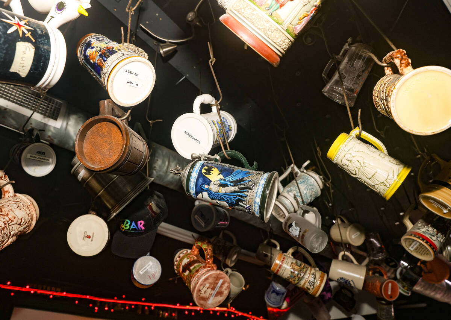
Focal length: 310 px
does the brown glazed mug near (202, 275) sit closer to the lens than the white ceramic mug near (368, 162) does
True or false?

false

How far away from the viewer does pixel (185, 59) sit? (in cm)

79.0 centimetres

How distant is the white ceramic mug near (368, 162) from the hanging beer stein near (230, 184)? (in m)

0.252 metres

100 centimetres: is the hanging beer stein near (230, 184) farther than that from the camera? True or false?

false

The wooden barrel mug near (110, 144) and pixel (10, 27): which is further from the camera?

the wooden barrel mug near (110, 144)

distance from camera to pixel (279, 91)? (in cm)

85.1 centimetres

